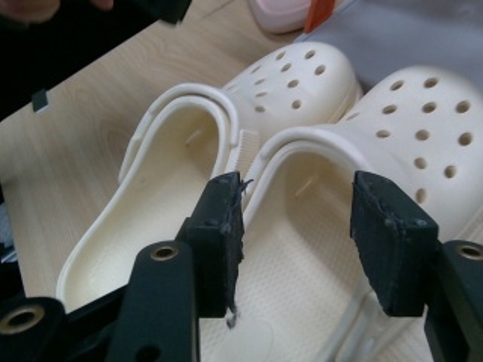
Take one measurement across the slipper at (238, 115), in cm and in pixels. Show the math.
True size ≈ 21.3 cm
Edges: (85, 234), (330, 45)
Size in the image = √((330 - 85)² + (234 - 45)²) = 309 px
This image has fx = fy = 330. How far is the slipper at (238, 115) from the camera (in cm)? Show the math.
Distance from the camera = focal length · true size / size in the image = 330 · 21.3 / 309 = 22.7 cm
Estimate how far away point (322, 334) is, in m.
0.18
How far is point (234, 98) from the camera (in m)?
0.18
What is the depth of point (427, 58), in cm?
28.4
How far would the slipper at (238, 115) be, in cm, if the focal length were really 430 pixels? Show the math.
Distance from the camera = focal length · true size / size in the image = 430 · 21.3 / 309 = 29.6 cm
